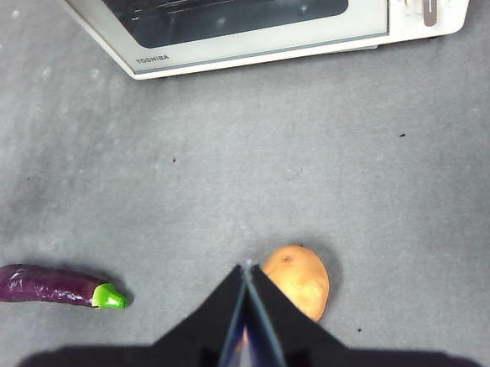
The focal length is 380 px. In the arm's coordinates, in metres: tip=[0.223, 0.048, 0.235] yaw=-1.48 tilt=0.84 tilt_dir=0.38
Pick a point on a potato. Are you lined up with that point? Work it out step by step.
Potato: at (297, 280)
Where the gripper would land, going straight down: (323, 332)
Gap right in the image ≈ -0.012 m
Gap up in the image ≈ 0.034 m
Image right, in the arm's axes = (cos(yaw), sin(yaw)) = (cos(-1.48), sin(-1.48)) = (0.091, -0.996)
Image up, in the arm's axes = (-sin(yaw), cos(yaw)) = (0.996, 0.091)
Move = gap right · image right + gap up · image up = -0.012 · (0.091, -0.996) + 0.034 · (0.996, 0.091) = (0.033, 0.015) m
New position = tip + move = (0.223, 0.048) + (0.033, 0.015) = (0.256, 0.063) m
Distance to move = √(0.033² + 0.015²) = 0.036 m
Lined up (within 0.02 m)? 0.036 ≥ 0.02, so no
